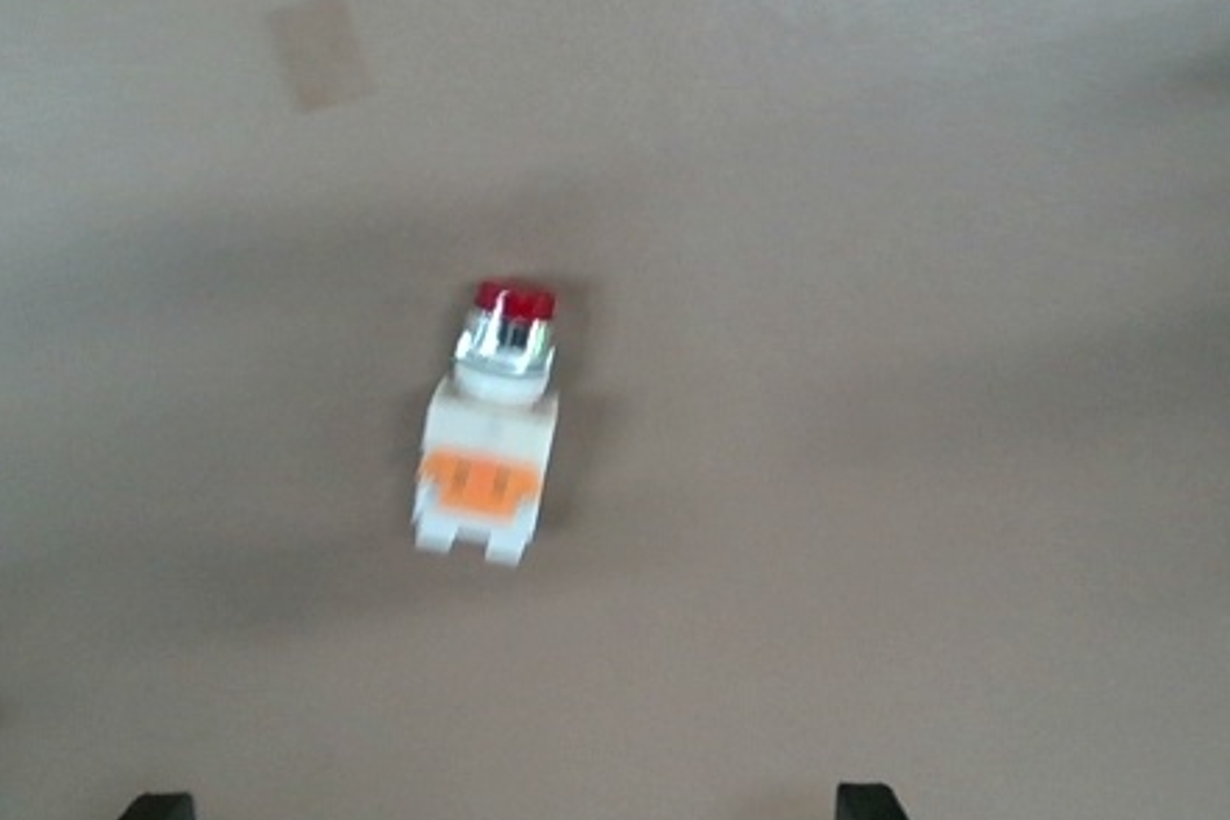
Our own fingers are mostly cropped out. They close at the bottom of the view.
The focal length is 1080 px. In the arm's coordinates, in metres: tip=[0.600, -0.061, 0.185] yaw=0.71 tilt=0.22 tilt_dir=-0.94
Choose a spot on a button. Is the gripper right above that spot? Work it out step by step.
Button: at (486, 469)
Spot straight below the gripper: (567, 424)
Offset right in the image ≈ -0.022 m
Offset up in the image ≈ -0.005 m
Image right, in the arm's axes = (cos(yaw), sin(yaw)) = (cos(0.71), sin(0.71)) = (0.758, 0.652)
Image up, in the arm's axes = (-sin(yaw), cos(yaw)) = (-0.652, 0.758)
Move = offset right × image right + offset up × image up = -0.022 × (0.758, 0.652) + (-0.005) × (-0.652, 0.758) = (-0.013, -0.018) m
Goal = tip + move = (0.600, -0.061) + (-0.013, -0.018) = (0.587, -0.079) m
Distance to move = √((-0.013)² + (-0.018)²) = 0.022 m
Lined up (within 0.02 m)? 0.022 ≥ 0.02, so no
